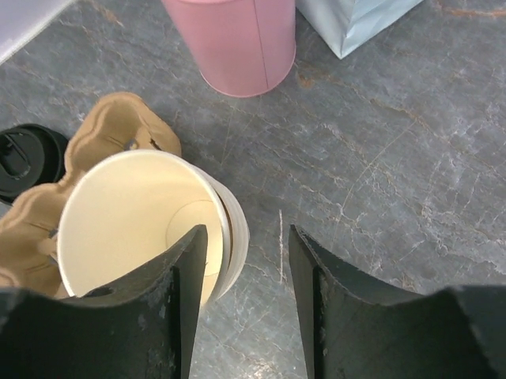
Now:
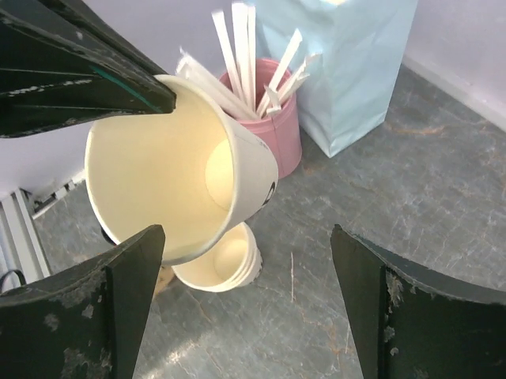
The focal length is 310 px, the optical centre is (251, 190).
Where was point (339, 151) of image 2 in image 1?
[356, 48]
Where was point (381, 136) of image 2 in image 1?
[424, 21]
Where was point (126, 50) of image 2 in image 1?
moved
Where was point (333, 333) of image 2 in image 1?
hidden
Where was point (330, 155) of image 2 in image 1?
[340, 55]
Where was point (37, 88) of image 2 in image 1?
moved
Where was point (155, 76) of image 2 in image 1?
moved
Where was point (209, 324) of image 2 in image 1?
hidden
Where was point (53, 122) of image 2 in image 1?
moved
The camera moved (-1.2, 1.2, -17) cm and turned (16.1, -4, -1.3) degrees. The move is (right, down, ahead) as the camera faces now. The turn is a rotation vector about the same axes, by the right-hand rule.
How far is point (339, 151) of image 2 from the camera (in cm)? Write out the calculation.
Same point in image 1: (356, 48)
Lens distortion: small
Without the rotation = (356, 48) rotated by (-16.1, 4, 1.3) degrees = (373, 144)
Shift in x = 373 − 339 = 34 px
Pixels from centre = 373 − 251 = 122 px
Depth = (focal length × move right − pixels from centre × move ahead) ÷ shift = (310 × (-1.2) − 122 × (-17)) ÷ 34 = (-372 − (-2074)) ÷ 34 = 1702 ÷ 34 = 50.1 cm
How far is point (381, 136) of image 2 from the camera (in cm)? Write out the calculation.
Same point in image 1: (424, 21)
Lens distortion: small
Without the rotation = (424, 21) rotated by (-16.1, 4, 1.3) degrees = (437, 121)
Shift in x = 437 − 381 = 56 px
Pixels from centre = 437 − 251 = 186 px
Depth = (focal length × move right − pixels from centre × move ahead) ÷ shift = (310 × (-1.2) − 186 × (-17)) ÷ 56 = (-372 − (-3162)) ÷ 56 = 2790 ÷ 56 = 49.8 cm
